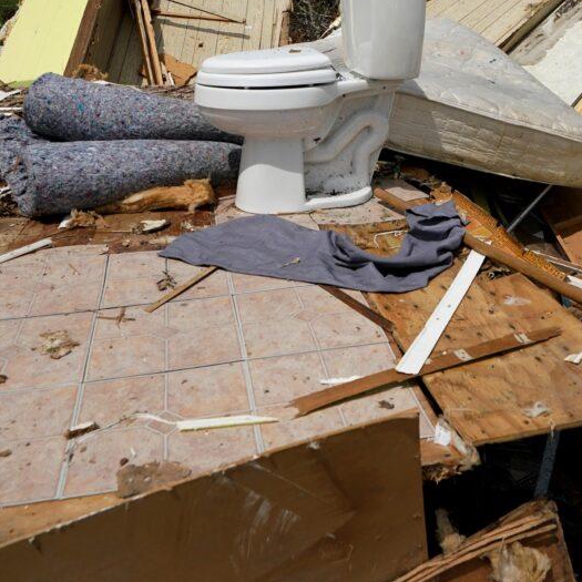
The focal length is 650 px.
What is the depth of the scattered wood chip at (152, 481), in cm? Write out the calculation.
Edge pixels: (116, 490), (190, 468)
Actual size: about 16.8 cm
Apparent size = sqrt((190 - 116)^2 + (490 - 468)^2) = 77 px
Depth = focal length * actual size / apparent size = 650 * 16.8 / 77 = 141.8 cm
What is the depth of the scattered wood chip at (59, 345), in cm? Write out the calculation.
Edge pixels: (40, 346), (79, 345)
Actual size: about 11.5 cm
Apparent size = sqrt((79 - 40)^2 + (346 - 345)^2) = 39 px
Depth = focal length * actual size / apparent size = 650 * 11.5 / 39 = 191.7 cm
